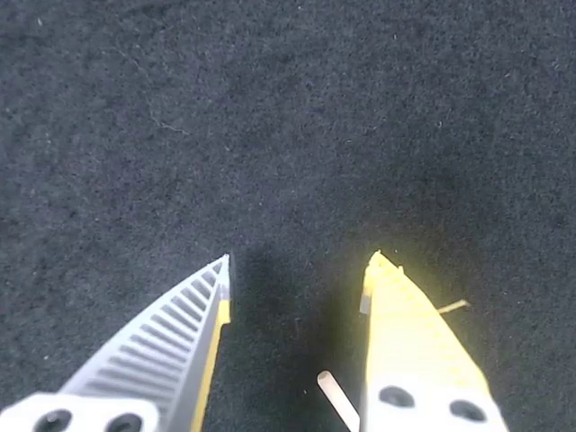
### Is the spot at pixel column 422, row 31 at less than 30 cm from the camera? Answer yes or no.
yes

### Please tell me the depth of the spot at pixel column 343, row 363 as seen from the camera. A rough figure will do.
16 cm

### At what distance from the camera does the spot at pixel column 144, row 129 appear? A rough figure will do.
14 cm

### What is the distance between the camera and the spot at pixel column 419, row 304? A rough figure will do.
11 cm

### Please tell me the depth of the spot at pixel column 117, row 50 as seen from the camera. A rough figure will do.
14 cm

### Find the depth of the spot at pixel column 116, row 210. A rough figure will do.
14 cm

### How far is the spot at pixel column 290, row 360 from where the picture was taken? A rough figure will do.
16 cm

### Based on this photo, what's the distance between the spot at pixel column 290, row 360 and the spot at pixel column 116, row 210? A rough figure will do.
8 cm

